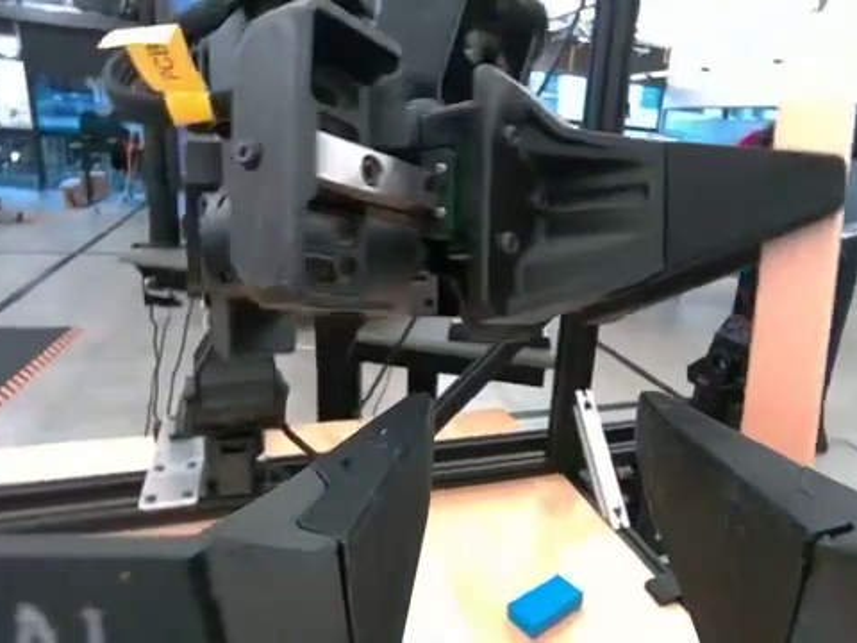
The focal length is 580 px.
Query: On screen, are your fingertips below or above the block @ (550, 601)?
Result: above
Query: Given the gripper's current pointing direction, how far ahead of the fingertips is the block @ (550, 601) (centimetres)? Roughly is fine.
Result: 27
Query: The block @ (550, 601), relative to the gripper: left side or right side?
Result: right
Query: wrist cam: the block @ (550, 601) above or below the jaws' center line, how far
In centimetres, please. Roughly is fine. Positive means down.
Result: 31
